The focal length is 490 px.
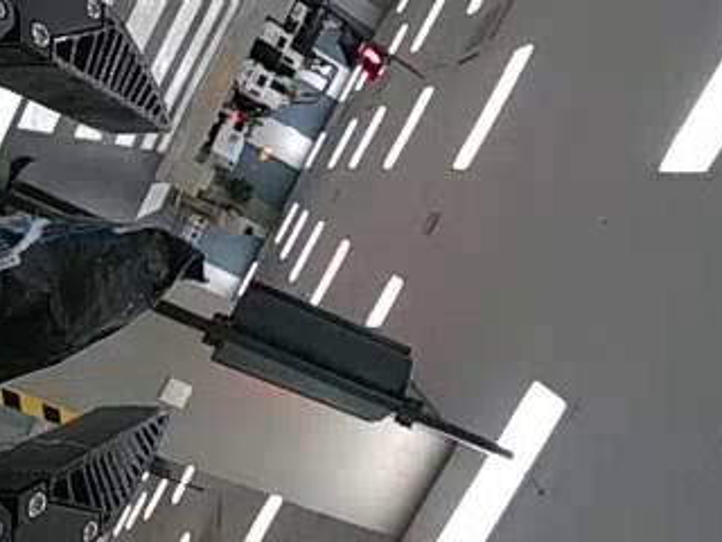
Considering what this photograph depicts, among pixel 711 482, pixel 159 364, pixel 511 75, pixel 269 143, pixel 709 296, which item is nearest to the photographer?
pixel 711 482

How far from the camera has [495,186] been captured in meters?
3.71

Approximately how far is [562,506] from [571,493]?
0.07 m

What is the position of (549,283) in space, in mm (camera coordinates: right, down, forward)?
(1026, 66, 2693)

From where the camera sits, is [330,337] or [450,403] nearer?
[330,337]

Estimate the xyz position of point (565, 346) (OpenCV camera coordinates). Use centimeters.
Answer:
(98.7, 36.6, 239.2)

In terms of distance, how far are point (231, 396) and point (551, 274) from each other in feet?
5.95

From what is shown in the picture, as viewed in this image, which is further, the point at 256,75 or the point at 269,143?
the point at 269,143

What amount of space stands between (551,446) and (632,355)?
0.53 m

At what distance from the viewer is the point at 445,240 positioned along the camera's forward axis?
13.309 ft

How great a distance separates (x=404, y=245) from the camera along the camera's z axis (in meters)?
4.77

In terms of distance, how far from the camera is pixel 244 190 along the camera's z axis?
404.22 inches

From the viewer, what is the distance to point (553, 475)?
2112 millimetres

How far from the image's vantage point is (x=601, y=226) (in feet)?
8.34

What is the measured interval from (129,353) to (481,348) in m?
1.95

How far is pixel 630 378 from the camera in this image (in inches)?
78.88

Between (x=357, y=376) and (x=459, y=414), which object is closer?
(x=357, y=376)

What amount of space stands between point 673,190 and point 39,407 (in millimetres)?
3039

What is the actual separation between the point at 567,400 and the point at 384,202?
4049 mm

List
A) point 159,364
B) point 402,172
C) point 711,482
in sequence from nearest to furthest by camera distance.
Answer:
point 711,482, point 159,364, point 402,172

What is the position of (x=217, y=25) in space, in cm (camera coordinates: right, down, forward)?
(-148.4, -254.1, 496.9)

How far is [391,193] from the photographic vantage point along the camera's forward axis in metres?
5.87

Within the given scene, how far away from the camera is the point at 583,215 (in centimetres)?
269.2
